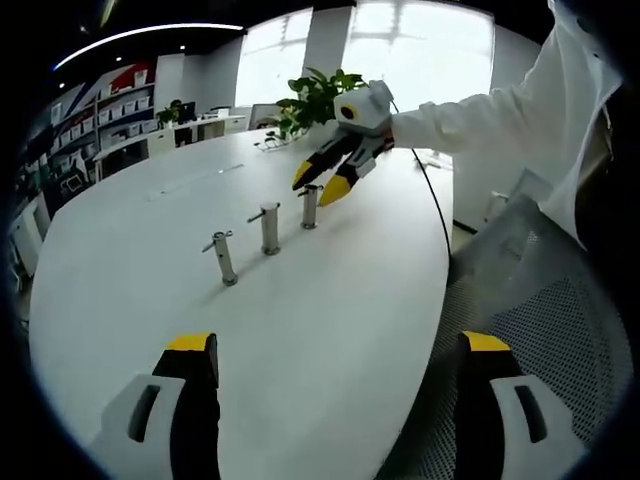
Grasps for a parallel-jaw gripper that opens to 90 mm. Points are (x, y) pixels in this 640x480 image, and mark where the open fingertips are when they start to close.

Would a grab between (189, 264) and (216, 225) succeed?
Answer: No

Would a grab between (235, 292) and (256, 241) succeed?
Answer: No

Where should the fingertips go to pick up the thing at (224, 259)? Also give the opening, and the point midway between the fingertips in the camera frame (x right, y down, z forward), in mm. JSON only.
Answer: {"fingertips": [[208, 287], [234, 238]], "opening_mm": 78, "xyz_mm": [-117, 17, 200]}

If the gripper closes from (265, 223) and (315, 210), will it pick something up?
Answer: No

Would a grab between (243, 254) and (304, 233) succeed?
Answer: No

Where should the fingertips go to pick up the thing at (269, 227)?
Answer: [[239, 232], [290, 225]]

